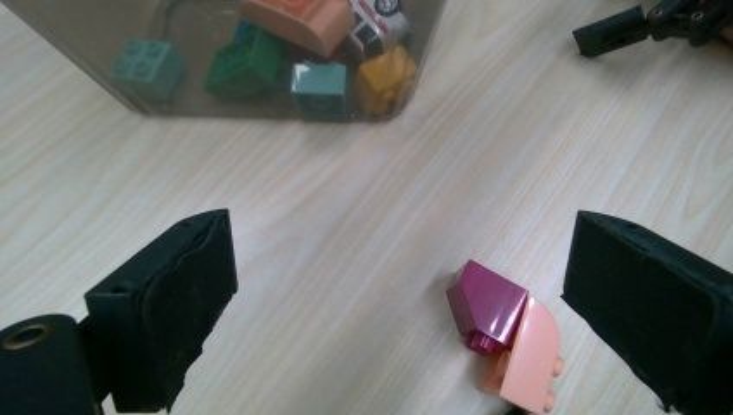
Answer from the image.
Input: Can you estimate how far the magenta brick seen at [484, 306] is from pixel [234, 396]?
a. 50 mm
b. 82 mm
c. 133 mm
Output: c
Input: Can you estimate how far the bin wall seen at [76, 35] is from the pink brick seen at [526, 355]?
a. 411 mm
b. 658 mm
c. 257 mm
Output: c
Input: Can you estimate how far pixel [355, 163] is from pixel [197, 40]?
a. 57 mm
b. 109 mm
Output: b
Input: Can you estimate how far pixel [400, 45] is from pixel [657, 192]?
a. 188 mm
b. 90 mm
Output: a
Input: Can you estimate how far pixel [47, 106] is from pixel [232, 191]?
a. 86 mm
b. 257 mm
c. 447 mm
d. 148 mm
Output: d
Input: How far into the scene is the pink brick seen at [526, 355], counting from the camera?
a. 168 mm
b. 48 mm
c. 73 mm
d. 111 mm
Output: a
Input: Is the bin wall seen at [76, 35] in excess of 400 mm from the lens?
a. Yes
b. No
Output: b
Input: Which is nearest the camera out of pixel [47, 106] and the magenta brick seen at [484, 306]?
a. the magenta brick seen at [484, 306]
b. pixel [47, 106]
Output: a
